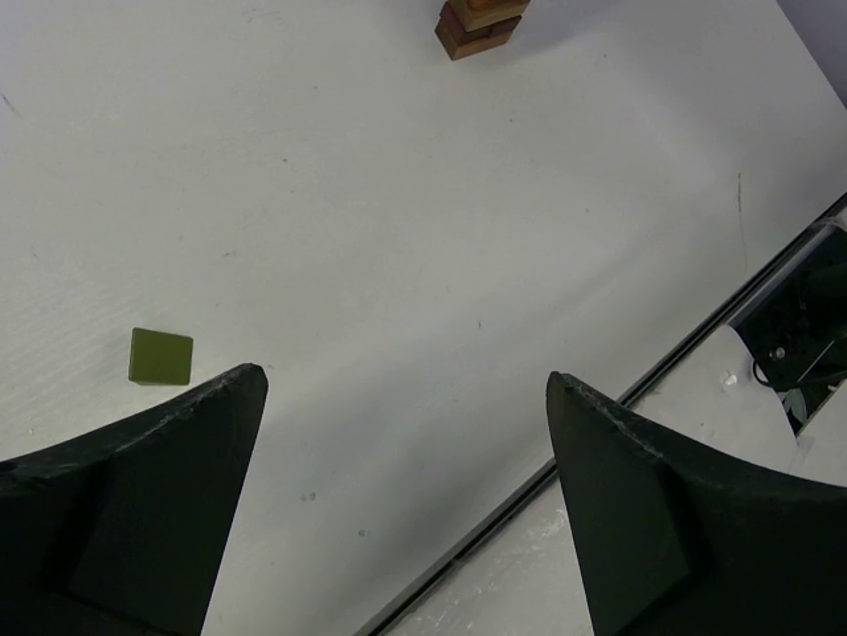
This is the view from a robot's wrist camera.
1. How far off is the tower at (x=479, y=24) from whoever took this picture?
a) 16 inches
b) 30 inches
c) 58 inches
a)
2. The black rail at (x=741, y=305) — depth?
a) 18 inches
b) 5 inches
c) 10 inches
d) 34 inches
a)
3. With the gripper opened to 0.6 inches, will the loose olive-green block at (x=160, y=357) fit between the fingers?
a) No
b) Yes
a)
